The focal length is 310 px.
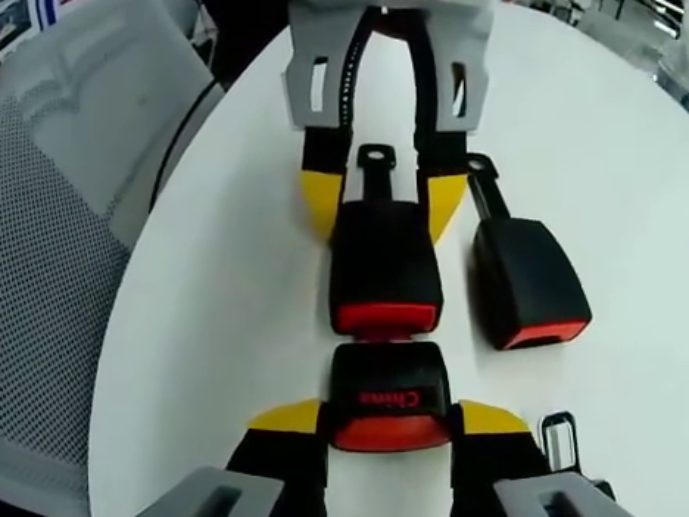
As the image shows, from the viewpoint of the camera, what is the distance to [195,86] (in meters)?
0.296

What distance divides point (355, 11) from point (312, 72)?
0.036 m

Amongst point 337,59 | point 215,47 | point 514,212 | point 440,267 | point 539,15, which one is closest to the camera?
point 337,59

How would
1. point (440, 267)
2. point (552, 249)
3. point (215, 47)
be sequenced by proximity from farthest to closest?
1. point (215, 47)
2. point (440, 267)
3. point (552, 249)

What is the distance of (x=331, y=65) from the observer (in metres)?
0.126

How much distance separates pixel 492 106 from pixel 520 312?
0.266 metres

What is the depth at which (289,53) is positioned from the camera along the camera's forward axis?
15.49 inches

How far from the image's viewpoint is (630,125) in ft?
0.984

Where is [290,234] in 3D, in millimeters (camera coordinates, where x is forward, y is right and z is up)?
(196, -34, 15)

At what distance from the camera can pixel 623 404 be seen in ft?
0.378

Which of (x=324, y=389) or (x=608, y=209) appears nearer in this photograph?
(x=324, y=389)

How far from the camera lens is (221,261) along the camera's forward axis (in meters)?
0.187

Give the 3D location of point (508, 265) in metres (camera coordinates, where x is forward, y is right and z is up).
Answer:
(0.141, 0.082, -0.004)

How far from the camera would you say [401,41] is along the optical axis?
416mm

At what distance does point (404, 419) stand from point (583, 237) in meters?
0.191

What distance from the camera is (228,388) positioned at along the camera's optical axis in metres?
0.144

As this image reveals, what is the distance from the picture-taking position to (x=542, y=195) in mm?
209

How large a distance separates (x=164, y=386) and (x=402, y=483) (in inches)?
5.24

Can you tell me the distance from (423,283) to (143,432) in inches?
6.78

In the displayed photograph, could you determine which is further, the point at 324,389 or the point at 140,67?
the point at 140,67

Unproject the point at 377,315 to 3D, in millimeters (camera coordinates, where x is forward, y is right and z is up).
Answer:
(135, 14, -25)

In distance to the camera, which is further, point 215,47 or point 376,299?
point 215,47

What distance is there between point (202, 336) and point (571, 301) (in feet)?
0.649
